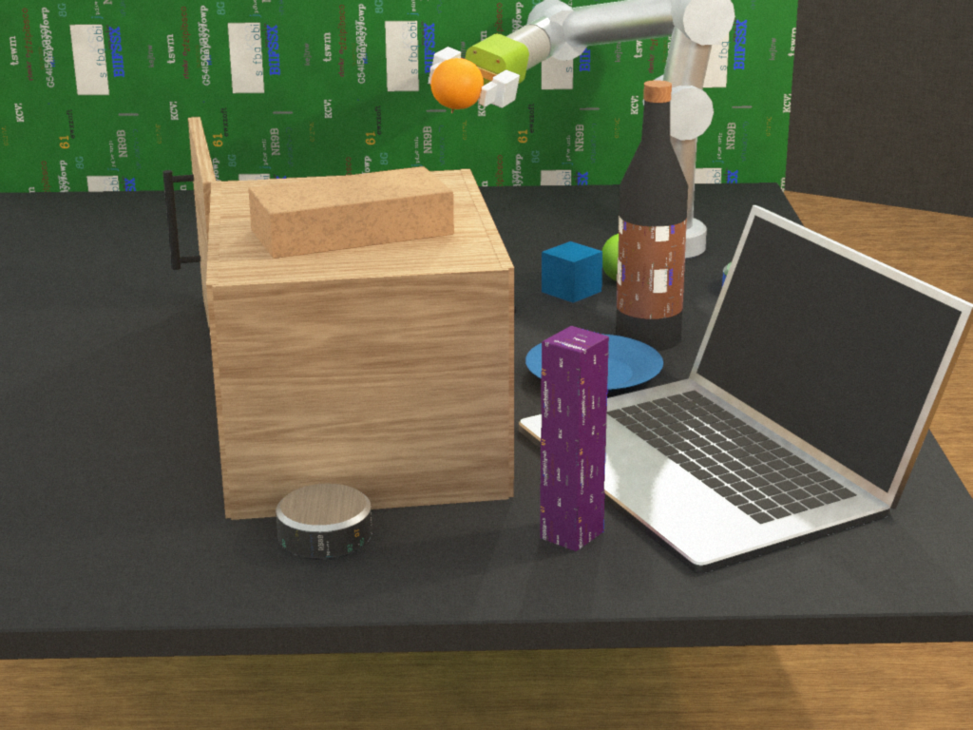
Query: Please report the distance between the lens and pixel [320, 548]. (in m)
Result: 1.41 m
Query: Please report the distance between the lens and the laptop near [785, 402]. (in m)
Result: 1.61 m
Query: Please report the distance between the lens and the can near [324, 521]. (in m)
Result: 1.41 m
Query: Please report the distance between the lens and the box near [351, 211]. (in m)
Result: 1.46 m
